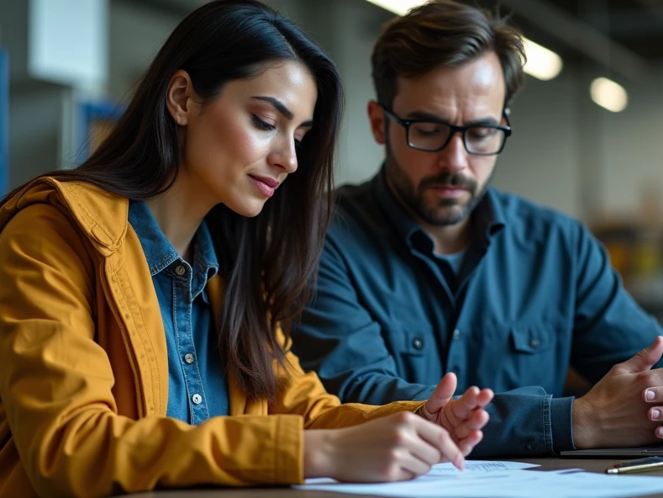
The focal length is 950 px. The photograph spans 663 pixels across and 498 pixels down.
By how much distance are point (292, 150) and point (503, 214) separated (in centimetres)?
76

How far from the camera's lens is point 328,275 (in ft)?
6.20

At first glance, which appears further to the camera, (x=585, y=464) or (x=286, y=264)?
(x=286, y=264)

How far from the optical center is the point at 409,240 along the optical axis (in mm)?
1973

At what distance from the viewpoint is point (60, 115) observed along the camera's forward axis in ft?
16.1

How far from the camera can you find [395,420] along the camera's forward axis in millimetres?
1050

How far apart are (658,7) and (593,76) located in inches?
82.9

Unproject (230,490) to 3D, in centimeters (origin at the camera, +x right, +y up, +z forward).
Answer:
(-10, -25, 99)

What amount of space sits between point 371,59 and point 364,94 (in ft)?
25.5

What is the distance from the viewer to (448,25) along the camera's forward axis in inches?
78.3

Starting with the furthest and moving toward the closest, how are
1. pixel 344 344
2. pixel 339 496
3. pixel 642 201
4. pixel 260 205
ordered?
1. pixel 642 201
2. pixel 344 344
3. pixel 260 205
4. pixel 339 496

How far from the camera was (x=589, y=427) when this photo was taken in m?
1.45

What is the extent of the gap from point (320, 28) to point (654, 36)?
428 cm

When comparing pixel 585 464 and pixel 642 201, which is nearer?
pixel 585 464

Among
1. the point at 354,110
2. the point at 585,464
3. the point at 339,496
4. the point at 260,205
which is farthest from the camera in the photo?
the point at 354,110

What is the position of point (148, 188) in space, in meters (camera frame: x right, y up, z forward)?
(-0.27, 0.09, 1.42)

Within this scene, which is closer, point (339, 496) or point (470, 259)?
point (339, 496)

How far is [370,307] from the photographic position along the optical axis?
1886 millimetres

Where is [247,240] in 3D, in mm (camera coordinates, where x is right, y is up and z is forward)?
(-146, 15, 1655)

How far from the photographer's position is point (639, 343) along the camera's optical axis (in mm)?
1937

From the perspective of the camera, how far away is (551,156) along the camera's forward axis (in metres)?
12.7

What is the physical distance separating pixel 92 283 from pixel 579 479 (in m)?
0.66

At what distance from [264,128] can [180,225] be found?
21 centimetres
